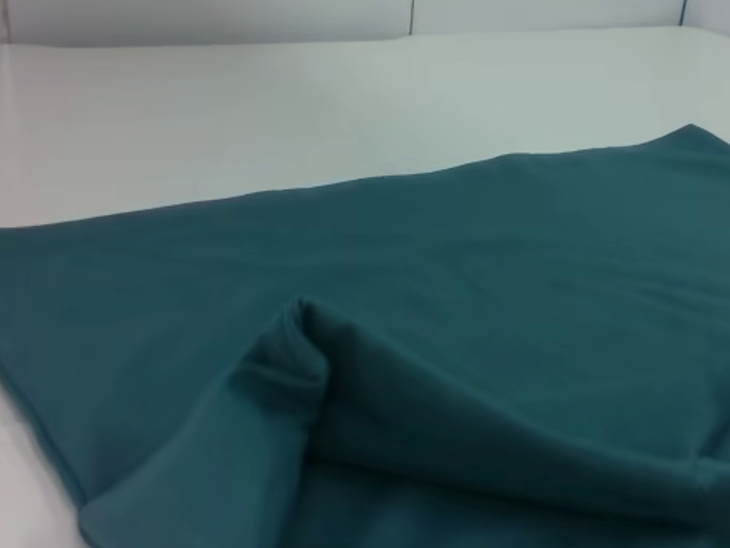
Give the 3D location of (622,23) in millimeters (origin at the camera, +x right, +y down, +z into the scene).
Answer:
(308, -300, 1124)

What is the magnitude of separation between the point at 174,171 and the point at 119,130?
9.1 centimetres

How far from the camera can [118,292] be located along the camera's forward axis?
0.428m

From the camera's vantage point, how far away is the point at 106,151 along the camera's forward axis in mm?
607

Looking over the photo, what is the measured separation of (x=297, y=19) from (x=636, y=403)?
2.213ft

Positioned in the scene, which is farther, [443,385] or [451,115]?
[451,115]

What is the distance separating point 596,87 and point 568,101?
6.8cm

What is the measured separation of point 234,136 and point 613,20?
0.638 meters

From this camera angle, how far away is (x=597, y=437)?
1.121 feet

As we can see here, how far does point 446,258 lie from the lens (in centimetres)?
48.4

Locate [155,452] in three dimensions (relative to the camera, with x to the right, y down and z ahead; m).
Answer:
(-0.072, 0.061, 0.320)

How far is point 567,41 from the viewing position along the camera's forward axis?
103.2 cm

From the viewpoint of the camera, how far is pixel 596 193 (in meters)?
0.589

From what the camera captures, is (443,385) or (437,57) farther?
(437,57)

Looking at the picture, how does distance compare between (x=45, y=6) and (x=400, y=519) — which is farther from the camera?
(x=45, y=6)

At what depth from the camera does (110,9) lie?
865 millimetres

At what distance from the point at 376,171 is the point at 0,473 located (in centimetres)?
34.9

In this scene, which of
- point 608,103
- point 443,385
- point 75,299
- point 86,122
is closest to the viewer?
point 443,385

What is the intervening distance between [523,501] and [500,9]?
82.9 cm

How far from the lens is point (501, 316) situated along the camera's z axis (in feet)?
1.405

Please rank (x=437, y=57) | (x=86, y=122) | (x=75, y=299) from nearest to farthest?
(x=75, y=299), (x=86, y=122), (x=437, y=57)

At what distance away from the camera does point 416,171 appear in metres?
0.611

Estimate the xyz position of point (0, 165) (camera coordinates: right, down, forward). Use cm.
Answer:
(-21.8, -6.5, 57.2)
